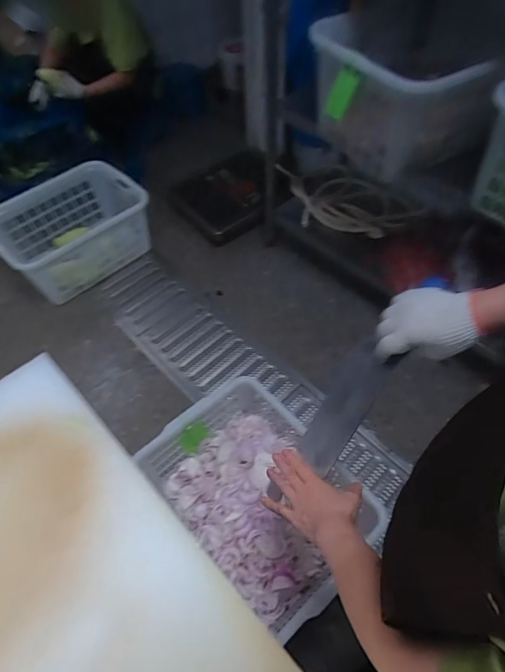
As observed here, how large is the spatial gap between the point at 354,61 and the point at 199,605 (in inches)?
41.05

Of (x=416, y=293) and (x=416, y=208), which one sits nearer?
(x=416, y=293)

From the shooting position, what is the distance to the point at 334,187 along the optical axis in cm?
170.9

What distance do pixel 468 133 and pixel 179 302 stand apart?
108.5 cm

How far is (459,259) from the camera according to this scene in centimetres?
124.3

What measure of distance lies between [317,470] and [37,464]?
0.368 meters

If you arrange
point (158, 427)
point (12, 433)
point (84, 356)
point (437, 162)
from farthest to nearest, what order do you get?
point (84, 356)
point (158, 427)
point (437, 162)
point (12, 433)

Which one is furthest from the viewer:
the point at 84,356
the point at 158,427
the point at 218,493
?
the point at 84,356

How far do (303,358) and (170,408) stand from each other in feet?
1.650

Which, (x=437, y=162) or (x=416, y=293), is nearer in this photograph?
(x=416, y=293)

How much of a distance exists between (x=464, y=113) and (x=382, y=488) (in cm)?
102.5

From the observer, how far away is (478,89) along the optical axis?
0.984 metres

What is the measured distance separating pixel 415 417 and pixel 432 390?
0.361 ft

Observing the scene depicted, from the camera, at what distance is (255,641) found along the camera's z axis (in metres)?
0.423

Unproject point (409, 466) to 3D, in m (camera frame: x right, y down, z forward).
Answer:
(0.481, 0.400, 1.294)

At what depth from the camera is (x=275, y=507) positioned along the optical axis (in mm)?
595

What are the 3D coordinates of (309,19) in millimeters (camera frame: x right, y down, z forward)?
(185, -1029, 1375)

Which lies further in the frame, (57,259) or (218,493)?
(57,259)

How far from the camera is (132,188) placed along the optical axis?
168.2 cm

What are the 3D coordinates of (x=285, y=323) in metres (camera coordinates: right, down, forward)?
(0.123, -0.049, 1.598)

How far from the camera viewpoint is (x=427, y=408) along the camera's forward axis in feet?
4.493

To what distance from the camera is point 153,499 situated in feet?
1.629

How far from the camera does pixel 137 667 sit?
1.345ft
